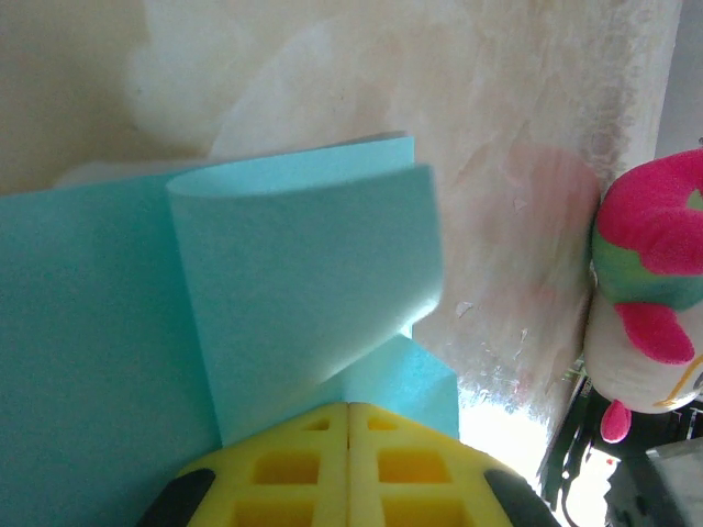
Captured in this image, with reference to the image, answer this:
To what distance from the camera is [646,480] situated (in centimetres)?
15.1

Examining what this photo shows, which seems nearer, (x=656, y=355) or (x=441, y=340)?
(x=441, y=340)

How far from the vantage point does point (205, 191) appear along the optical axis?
0.198 feet

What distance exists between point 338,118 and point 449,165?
0.047 metres

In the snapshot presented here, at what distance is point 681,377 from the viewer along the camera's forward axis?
0.917ft

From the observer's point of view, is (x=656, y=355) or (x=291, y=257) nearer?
(x=291, y=257)

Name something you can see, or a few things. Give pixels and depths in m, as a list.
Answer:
- paper (297, 275): 0.073 m

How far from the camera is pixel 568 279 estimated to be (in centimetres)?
26.0

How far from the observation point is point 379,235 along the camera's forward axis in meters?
0.088

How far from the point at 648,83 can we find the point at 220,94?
0.421 meters

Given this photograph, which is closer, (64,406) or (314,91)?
(64,406)

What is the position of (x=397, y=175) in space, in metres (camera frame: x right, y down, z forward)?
(0.011, -0.020, 0.092)

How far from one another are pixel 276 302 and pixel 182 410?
22mm

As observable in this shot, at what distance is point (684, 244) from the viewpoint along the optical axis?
0.745ft

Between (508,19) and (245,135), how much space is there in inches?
4.10

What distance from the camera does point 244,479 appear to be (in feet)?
0.206

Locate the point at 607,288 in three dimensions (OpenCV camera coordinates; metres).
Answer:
(0.181, 0.014, 0.293)

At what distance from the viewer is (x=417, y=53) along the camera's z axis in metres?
0.096
